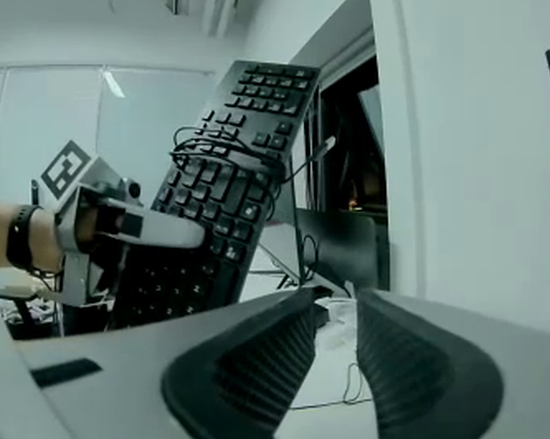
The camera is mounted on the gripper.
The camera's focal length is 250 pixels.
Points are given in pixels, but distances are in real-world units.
The spot at pixel column 493, row 266 lies at a distance from the spot at pixel column 415, row 259 of about 19.6cm.
Judging by eye, the spot at pixel column 147, row 73 is 224.5cm from the camera.
The range from the camera to the spot at pixel column 362, row 240 is 63.1cm.
From where the picture was taken, the spot at pixel column 415, row 259 is about 55.7cm away.
